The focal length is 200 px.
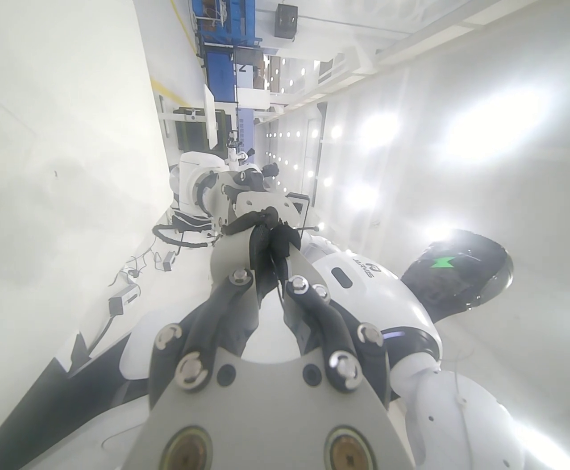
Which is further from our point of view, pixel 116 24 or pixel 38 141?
pixel 116 24

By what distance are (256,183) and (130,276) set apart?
194.1 centimetres

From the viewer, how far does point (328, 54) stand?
458.9cm

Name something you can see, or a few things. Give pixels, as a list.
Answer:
- zip tie (279, 280)

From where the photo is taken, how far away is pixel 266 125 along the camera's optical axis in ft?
23.038

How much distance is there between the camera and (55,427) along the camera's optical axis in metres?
0.347

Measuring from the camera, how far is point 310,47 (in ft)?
14.559

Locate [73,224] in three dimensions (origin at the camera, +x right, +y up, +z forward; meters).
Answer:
(-0.330, 0.016, 0.291)

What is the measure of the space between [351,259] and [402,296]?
12.7 centimetres

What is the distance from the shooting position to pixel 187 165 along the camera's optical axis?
309 millimetres

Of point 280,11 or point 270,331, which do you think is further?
point 280,11

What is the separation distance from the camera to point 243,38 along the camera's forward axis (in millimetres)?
4111

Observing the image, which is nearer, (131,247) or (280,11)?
(131,247)

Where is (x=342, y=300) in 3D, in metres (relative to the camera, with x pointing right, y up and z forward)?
(0.117, -0.136, 0.421)

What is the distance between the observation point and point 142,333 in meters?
0.397

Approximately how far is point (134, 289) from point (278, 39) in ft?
18.005

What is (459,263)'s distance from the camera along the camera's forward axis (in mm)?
515

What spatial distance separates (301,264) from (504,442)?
386 mm
